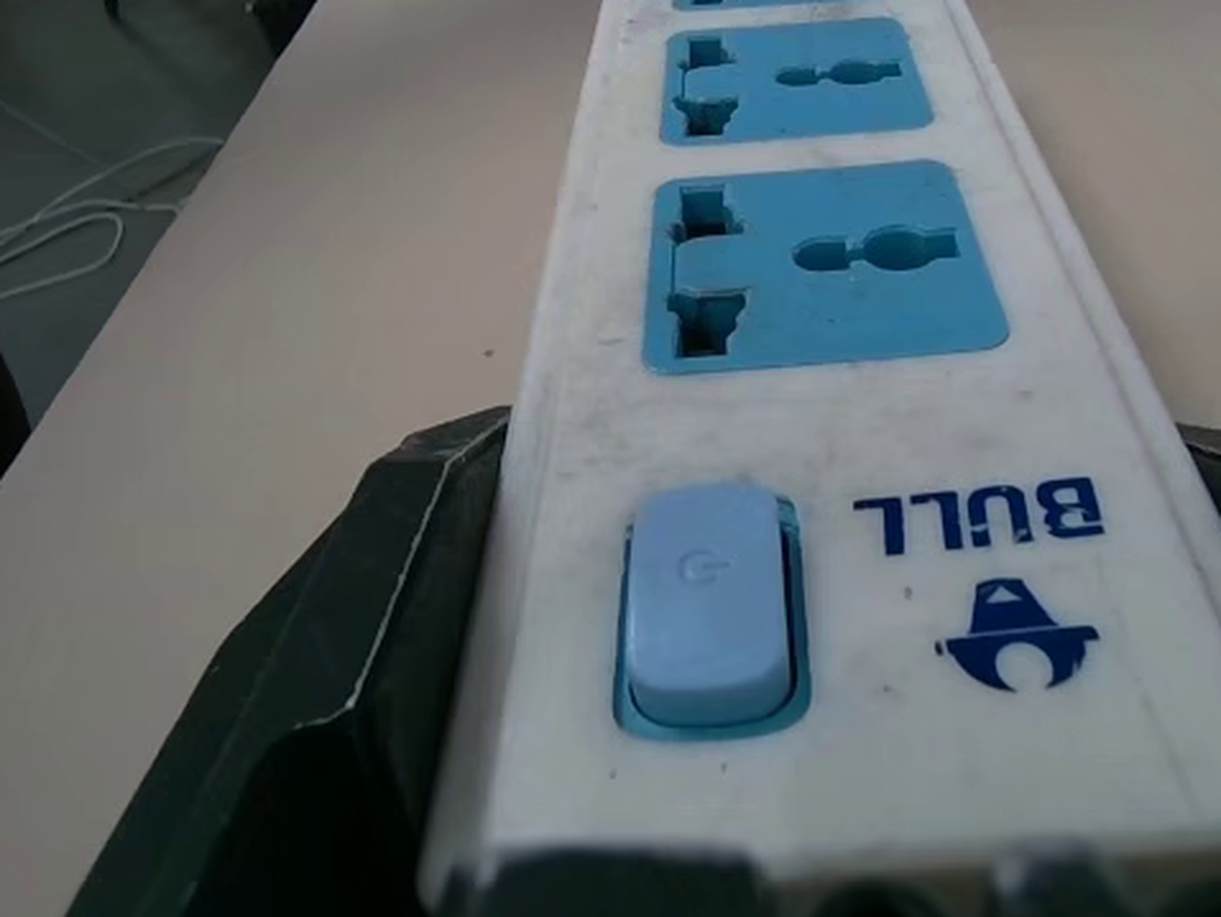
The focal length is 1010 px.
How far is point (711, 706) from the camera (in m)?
0.062
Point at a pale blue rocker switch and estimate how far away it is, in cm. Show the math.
Position in the image: (703, 604)
Edge pixels: (701, 486), (709, 726)
Size in the image = √((709 − 701)² + (726 − 486)²) = 240 px
True size ≈ 1.6 cm
Depth = focal length × true size ÷ size in the image = 1010 × 1.6 ÷ 240 = 6.7 cm
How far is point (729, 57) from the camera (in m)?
0.135
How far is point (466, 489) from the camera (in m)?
0.078
